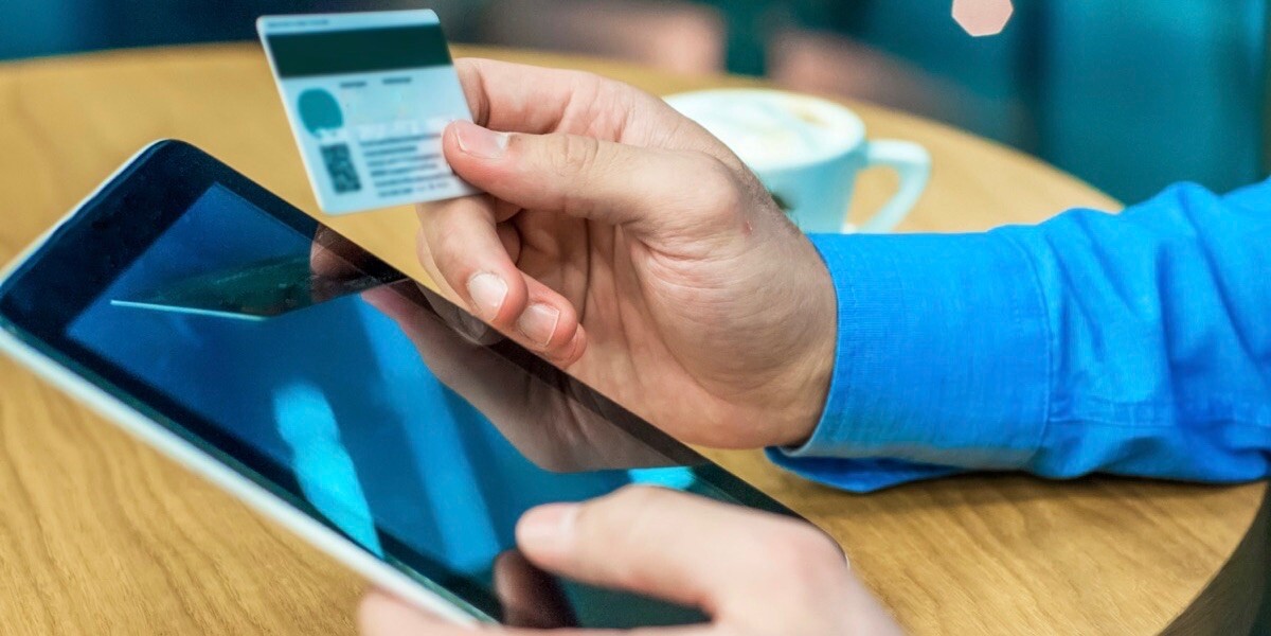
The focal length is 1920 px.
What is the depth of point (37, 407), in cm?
59.1
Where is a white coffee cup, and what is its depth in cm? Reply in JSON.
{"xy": [808, 153], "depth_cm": 65.0}
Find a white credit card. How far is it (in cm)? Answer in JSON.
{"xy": [369, 104], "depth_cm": 53.2}
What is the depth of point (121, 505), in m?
0.54
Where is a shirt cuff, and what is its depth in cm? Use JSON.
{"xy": [929, 361], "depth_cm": 58.9}
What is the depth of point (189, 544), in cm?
52.7
